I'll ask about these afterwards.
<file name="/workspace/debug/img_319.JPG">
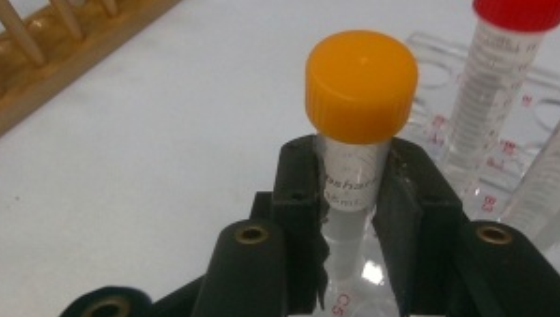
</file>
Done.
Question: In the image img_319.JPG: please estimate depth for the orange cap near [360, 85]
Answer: ~6 centimeters

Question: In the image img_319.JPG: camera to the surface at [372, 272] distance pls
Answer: ~17 centimeters

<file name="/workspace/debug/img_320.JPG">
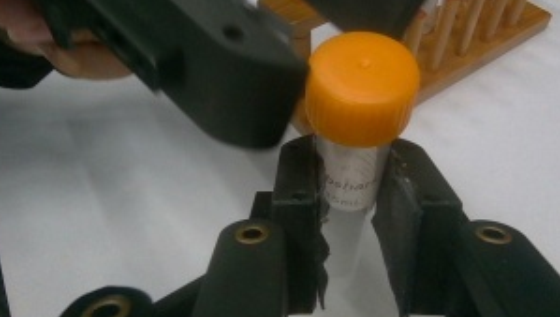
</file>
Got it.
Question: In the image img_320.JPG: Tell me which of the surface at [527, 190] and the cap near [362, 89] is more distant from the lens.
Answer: The surface at [527, 190]

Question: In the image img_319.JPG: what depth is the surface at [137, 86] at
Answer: ~27 centimeters

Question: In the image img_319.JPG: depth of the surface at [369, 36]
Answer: ~6 centimeters

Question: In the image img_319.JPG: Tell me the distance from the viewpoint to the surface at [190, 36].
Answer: ~30 centimeters

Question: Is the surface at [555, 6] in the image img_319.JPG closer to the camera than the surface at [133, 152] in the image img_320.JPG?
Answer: Yes

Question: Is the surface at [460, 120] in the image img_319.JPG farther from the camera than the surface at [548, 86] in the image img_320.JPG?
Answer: No

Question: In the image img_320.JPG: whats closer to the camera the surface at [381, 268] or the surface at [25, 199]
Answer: The surface at [381, 268]

